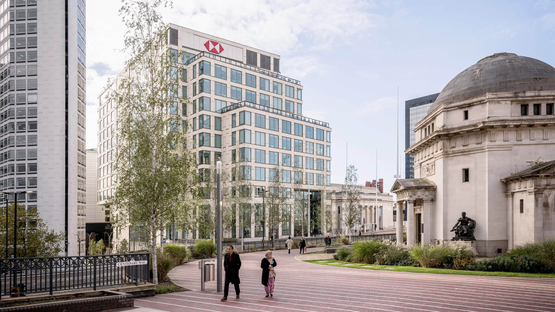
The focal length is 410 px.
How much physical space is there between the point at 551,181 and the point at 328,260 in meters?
16.3

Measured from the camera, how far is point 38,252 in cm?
3036

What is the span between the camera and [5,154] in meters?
52.8

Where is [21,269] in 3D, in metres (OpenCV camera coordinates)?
(-8.18, 3.64, 13.04)

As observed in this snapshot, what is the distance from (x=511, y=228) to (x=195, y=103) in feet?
177

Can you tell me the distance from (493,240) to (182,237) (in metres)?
49.8

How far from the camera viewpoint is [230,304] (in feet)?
47.1

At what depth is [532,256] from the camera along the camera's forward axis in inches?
892

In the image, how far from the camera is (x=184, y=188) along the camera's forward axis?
2144 centimetres

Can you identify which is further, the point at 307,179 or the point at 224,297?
the point at 307,179

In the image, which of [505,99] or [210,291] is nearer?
[210,291]

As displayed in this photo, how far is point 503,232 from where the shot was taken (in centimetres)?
3056

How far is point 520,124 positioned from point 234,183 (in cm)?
3265

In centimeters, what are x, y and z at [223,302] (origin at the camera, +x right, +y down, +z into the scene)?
(-195, 533, 1486)

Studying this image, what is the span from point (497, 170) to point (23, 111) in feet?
177

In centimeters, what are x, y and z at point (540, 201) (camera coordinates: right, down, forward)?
(1731, 299, 2683)

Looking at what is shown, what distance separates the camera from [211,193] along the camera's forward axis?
51.5 metres

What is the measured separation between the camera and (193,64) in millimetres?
71312

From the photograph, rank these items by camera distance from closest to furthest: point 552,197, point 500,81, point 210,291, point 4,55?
point 210,291 → point 552,197 → point 500,81 → point 4,55

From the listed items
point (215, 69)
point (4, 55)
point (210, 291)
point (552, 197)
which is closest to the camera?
point (210, 291)

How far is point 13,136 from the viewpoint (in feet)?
171

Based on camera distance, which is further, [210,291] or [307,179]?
[307,179]

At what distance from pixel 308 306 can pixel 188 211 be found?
15022 millimetres
